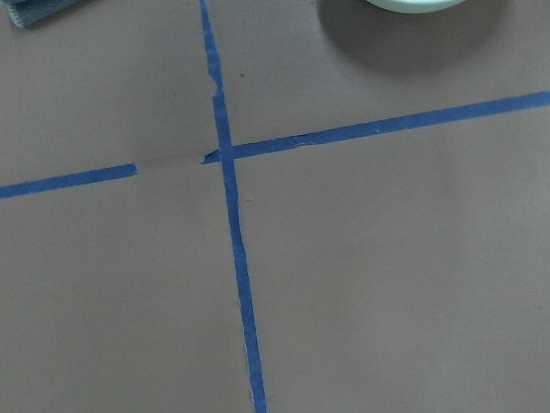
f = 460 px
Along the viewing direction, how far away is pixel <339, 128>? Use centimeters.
About 33.7 centimeters from the camera.

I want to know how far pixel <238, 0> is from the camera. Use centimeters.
Around 35.0 centimeters.

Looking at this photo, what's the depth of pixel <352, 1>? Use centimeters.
Depth: 33.8 centimeters.

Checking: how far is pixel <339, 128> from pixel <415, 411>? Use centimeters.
Straight line: 20.9 centimeters.

